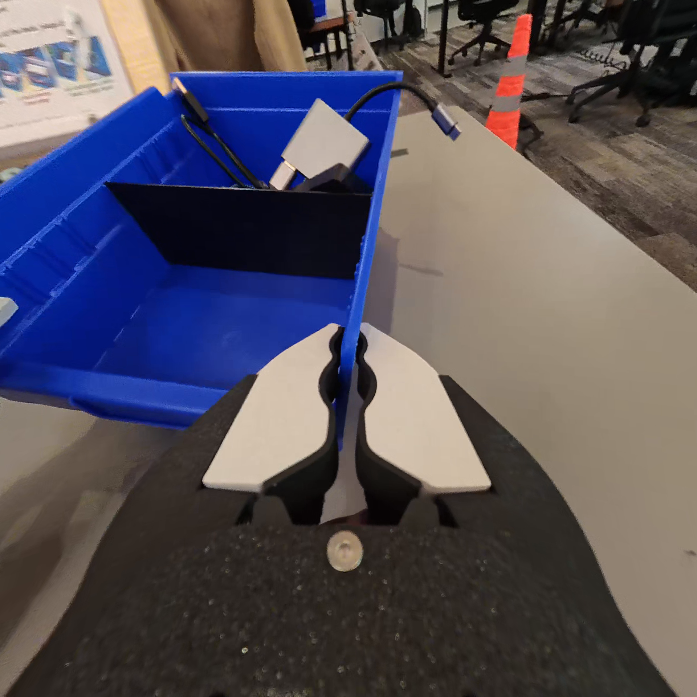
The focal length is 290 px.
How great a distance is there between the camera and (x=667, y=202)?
4.584 feet

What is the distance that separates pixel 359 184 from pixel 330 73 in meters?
0.138

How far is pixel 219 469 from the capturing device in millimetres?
66

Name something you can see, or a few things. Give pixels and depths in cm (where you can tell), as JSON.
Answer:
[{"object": "grey USB hub", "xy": [324, 145], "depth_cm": 23.7}, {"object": "black divider", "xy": [245, 226], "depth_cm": 22.3}, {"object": "black USB cable", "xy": [211, 132]}, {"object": "blue bin", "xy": [68, 226], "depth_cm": 18.9}, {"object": "orange cone", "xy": [509, 83], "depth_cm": 123.8}, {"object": "grey plug", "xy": [447, 124], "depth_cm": 21.7}]

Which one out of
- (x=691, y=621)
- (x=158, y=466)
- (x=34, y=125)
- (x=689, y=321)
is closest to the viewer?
(x=158, y=466)

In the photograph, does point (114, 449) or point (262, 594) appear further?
point (114, 449)

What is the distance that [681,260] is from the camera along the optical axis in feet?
3.831

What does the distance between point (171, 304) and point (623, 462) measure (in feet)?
1.076

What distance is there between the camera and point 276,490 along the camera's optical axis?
0.063m

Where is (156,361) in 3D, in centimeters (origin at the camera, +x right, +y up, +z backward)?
(-14.2, -1.0, -21.6)

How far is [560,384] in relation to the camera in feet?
0.639

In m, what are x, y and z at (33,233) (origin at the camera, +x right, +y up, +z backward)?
(-0.188, 0.069, -0.175)

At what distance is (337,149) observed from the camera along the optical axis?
23.6 cm

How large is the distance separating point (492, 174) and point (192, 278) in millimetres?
380

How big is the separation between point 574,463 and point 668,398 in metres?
0.077

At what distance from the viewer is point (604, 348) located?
0.206 metres

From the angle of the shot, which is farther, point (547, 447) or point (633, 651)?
point (547, 447)

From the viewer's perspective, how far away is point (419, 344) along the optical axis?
23.2 cm
